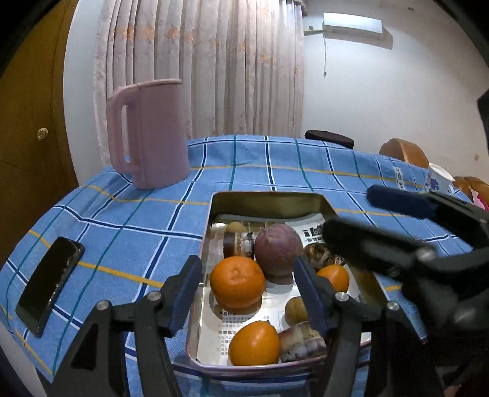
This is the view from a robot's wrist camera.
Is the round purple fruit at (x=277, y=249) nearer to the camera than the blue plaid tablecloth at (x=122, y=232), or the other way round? the round purple fruit
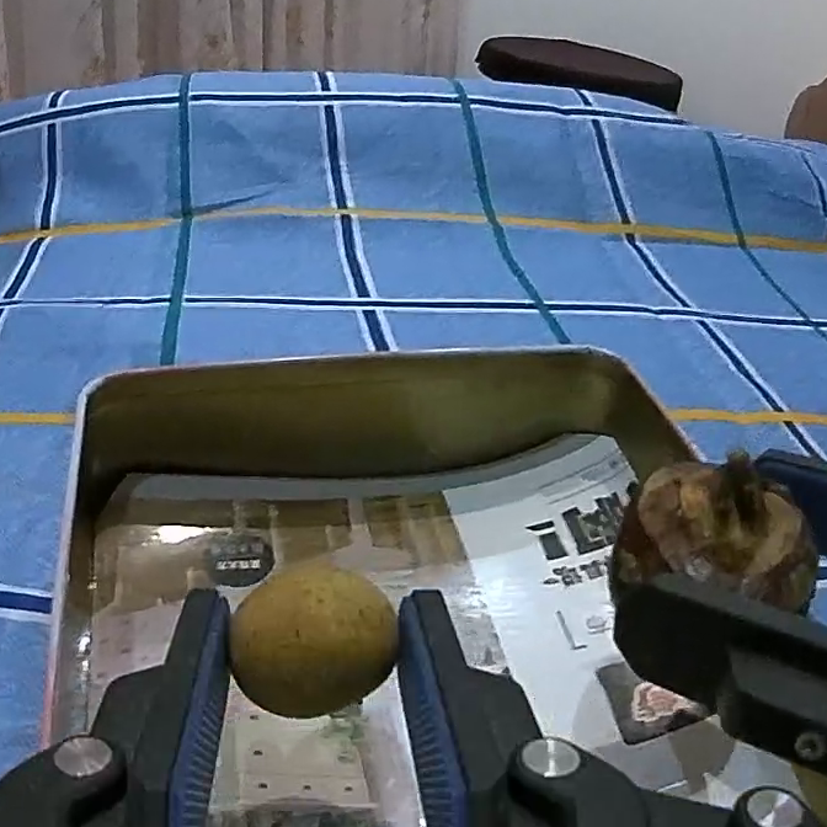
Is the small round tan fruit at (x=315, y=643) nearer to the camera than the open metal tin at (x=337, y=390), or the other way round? the small round tan fruit
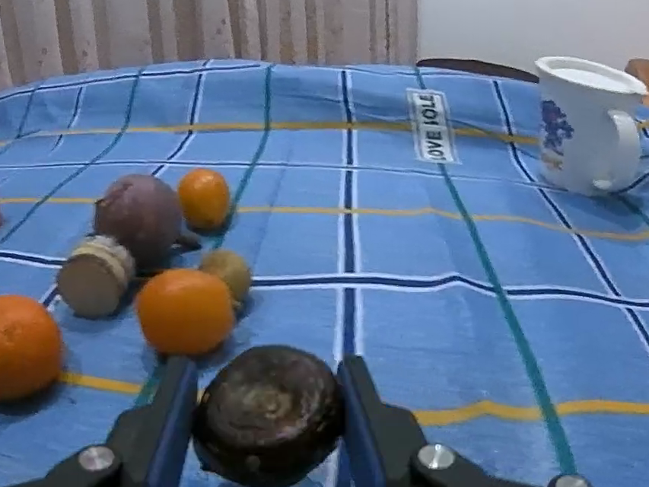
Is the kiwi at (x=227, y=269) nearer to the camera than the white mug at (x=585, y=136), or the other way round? the kiwi
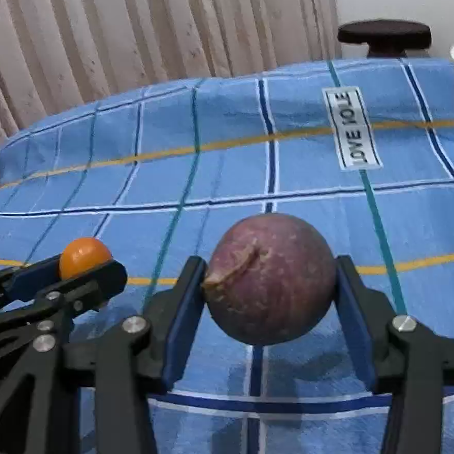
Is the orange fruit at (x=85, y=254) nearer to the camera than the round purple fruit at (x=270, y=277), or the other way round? the round purple fruit
